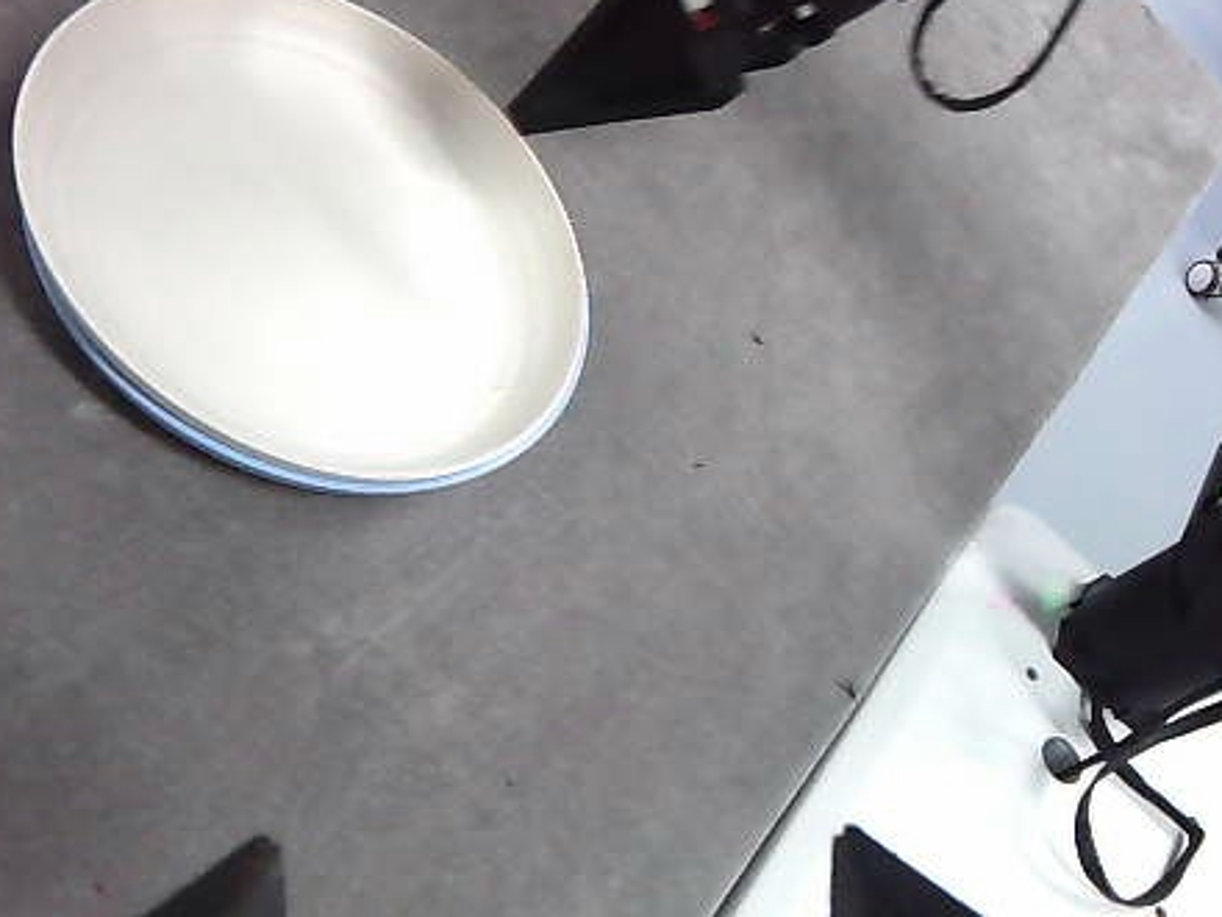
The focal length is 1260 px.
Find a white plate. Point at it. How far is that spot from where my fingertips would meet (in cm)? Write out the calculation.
Where the fingertips would meet: at (572, 868), depth ≈ 12.3 cm
White plate: at (306, 215), depth ≈ 46.6 cm
Forward = object depth - fingertip depth = 46.6 - 12.3 = 34.3 cm
Right of the fingertips ≈ -9.5 cm
Down from the fingertips ≈ -15.9 cm
Total distance = √(forward² + right² + down²) = √(34.3² + (-9.5)² + (-15.9)²) = 39.0 cm
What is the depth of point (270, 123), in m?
0.48
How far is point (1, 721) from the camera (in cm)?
34.9
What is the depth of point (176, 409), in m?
0.39
